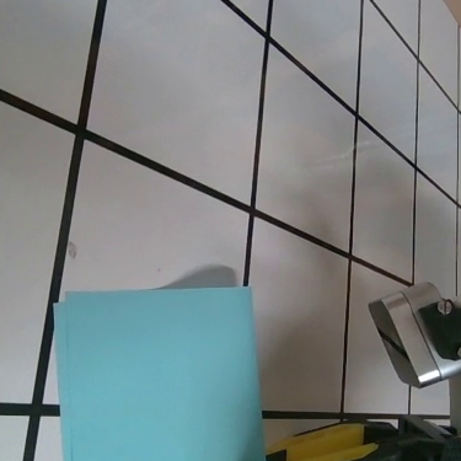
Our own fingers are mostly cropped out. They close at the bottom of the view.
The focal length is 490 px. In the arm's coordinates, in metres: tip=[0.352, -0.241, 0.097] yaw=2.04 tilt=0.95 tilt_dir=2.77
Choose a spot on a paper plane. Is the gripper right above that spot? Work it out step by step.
Paper plane: pixel (159, 413)
Where the gripper would land: (6, 409)
Offset right in the picture ≈ 0.062 m
Offset up in the picture ≈ -0.008 m
Picture right, in the arm's axes = (cos(yaw), sin(yaw)) = (cos(2.04), sin(2.04)) = (-0.452, 0.892)
Picture up, in the arm's axes = (-sin(yaw), cos(yaw)) = (-0.892, -0.452)
Move = offset right · picture right + offset up · picture up = 0.062 · (-0.452, 0.892) + (-0.008) · (-0.892, -0.452) = (-0.021, 0.059) m
Target = tip + move = (0.352, -0.241) + (-0.021, 0.059) = (0.331, -0.182) m
Length of the move = √((-0.021)² + 0.059²) = 0.063 m
Lined up (within 0.02 m)? 0.063 ≥ 0.02, so no
